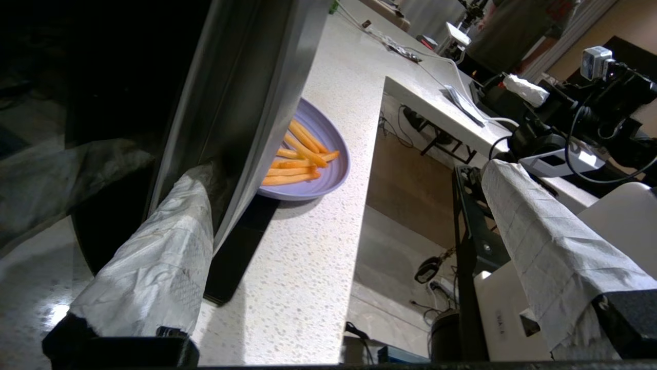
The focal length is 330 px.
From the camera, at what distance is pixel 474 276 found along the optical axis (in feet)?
1.61

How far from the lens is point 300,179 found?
36.4 cm

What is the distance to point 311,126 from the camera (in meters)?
0.42

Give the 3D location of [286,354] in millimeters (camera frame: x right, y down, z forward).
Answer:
(-31, 117, 235)

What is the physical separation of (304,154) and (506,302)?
30.8 centimetres

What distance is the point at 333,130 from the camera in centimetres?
41.6

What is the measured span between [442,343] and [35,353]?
507 millimetres

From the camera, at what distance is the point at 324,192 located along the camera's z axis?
338 mm

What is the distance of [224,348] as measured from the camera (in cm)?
21.7

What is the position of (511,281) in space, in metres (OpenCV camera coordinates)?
(0.230, 0.118, 0.420)

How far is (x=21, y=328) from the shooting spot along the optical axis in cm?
17.0

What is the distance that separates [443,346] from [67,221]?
51.1 centimetres

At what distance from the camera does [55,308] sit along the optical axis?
0.18 m

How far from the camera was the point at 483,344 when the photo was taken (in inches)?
16.51

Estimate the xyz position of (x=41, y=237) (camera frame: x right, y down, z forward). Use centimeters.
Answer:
(-17.7, 2.9, 20.2)

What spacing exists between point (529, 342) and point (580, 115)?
1.132 feet
